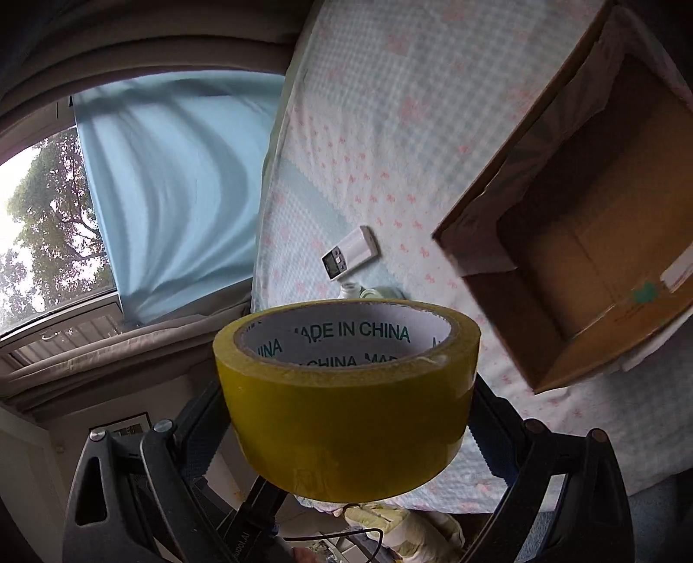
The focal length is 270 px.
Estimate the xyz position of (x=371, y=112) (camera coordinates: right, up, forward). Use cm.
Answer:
(3.8, 28.3, 33.9)

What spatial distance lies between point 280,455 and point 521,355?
0.206 metres

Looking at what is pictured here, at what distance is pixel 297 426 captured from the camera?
6.1 cm

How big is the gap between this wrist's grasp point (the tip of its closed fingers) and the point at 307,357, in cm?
2.2

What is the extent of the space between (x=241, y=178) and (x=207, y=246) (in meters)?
0.369

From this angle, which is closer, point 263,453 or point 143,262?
point 263,453

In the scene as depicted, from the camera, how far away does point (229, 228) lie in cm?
108.8

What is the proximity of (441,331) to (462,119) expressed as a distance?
27.5 cm

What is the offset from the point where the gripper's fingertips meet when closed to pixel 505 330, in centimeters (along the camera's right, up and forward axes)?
(13.4, 0.7, 6.7)

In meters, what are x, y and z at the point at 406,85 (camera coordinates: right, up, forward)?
(0.081, 0.286, 0.272)

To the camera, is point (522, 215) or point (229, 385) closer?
point (229, 385)

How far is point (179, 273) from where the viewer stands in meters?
1.107

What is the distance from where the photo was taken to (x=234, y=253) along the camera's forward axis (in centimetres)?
123.2

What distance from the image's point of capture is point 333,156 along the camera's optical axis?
44.6 cm

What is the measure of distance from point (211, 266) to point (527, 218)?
1.320 metres

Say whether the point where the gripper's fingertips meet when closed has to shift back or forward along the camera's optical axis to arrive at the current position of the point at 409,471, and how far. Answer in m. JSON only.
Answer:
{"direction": "back", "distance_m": 0.062}

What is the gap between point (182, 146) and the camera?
665 millimetres

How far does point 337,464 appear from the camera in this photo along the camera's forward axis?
0.062 meters

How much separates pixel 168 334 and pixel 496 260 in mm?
1285

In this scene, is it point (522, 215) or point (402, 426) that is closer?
point (402, 426)

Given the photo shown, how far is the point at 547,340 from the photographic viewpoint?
7.92 inches

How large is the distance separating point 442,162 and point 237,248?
1142 mm

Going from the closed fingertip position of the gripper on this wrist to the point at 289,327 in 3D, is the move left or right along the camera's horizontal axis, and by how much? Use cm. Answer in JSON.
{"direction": "left", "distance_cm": 2.9}

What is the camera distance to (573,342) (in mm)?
182

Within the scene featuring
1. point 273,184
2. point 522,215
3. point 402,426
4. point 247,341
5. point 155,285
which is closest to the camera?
point 402,426

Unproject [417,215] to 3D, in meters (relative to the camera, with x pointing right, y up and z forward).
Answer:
(0.097, 0.111, 0.345)

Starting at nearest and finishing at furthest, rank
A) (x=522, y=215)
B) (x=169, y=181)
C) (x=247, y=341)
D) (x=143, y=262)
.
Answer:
(x=247, y=341), (x=522, y=215), (x=169, y=181), (x=143, y=262)
